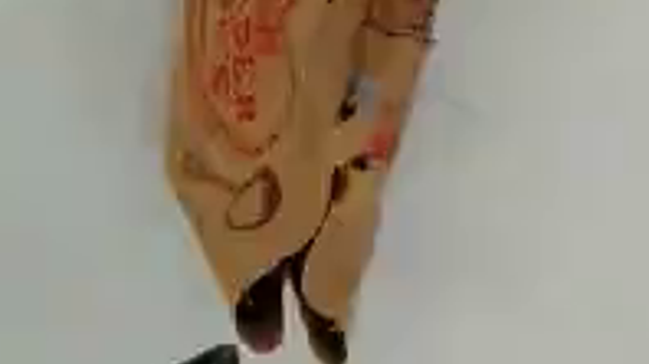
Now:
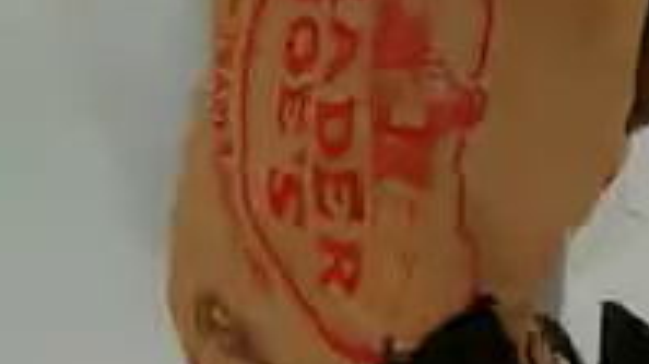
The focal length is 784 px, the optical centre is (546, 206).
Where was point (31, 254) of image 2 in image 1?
[73, 159]
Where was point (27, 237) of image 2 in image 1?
[70, 148]
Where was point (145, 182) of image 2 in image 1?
[148, 107]
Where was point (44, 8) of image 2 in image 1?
out of view
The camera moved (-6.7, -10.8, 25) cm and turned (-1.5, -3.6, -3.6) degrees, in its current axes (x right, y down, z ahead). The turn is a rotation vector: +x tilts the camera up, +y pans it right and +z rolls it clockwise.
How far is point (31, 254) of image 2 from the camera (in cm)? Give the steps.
Match in image 1: (73, 159)
Lens distortion: small
Without the rotation = (73, 159) rotated by (1.5, 3.6, 3.6) degrees = (141, 113)
Shift in y = 113 - 254 = -141 px
Pixels from centre = 113 - 206 = -93 px
Depth = (focal length × move down - pixels from centre × move ahead) / shift = (784 × (-10.8) - (-93) × 25) / (-141) = (-8467.2 - (-2325)) / (-141) = -6142.2 / (-141) = 43.6 cm
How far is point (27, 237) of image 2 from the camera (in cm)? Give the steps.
Match in image 1: (70, 148)
Lens distortion: small
Without the rotation = (70, 148) rotated by (1.5, 3.6, 3.6) degrees = (139, 102)
Shift in y = 102 - 237 = -135 px
Pixels from centre = 102 - 206 = -104 px
Depth = (focal length × move down - pixels from centre × move ahead) / shift = (784 × (-10.8) - (-104) × 25) / (-135) = (-8467.2 - (-2600)) / (-135) = -5867.2 / (-135) = 43.5 cm
